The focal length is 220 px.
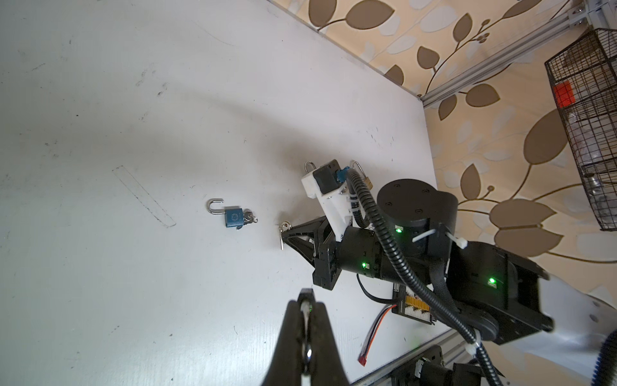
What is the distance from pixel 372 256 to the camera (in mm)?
260

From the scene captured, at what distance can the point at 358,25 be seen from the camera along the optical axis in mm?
553

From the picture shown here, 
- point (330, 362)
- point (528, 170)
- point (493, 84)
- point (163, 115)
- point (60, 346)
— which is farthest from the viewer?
point (493, 84)

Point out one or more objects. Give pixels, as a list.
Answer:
- brass padlock (367, 181)

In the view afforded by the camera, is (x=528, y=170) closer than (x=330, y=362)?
No

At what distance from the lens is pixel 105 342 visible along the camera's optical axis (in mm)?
224

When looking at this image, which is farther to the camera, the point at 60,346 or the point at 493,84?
the point at 493,84

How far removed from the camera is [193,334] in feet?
0.879

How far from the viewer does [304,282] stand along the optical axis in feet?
1.218

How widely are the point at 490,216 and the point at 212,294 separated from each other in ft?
2.588

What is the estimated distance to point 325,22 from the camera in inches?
21.38

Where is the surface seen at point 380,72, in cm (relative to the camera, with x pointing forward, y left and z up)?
(69.8, -23.4, 36.3)

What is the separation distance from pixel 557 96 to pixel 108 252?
0.859 meters

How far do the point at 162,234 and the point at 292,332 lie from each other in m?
0.265

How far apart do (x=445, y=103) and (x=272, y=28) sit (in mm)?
685

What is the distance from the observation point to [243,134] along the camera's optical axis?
0.362 meters

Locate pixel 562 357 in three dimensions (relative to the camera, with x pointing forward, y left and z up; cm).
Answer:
(18.4, -21.8, -13.2)

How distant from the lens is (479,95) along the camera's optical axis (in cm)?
71.6
